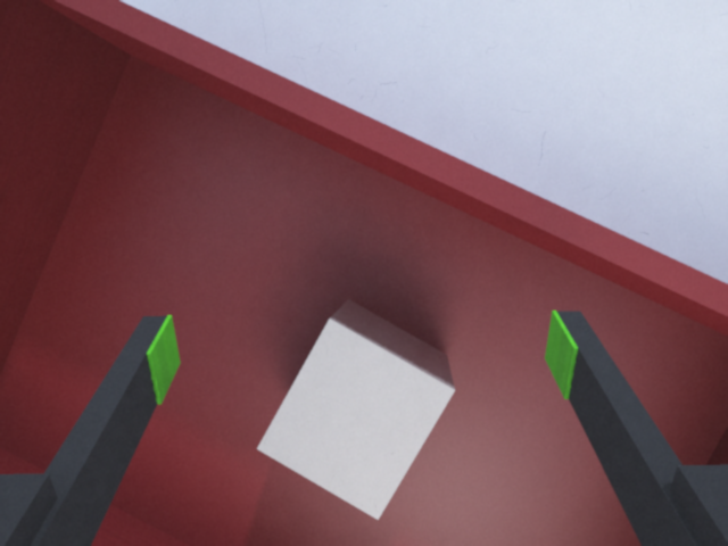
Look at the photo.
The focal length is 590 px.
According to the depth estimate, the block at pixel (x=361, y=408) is 0.190 m from the camera.
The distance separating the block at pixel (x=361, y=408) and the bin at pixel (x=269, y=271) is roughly 0.079 m.
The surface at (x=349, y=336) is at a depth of 0.188 m.
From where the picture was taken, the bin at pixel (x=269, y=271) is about 0.242 m away.
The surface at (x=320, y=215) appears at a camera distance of 0.238 m.
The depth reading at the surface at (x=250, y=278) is 0.243 m.
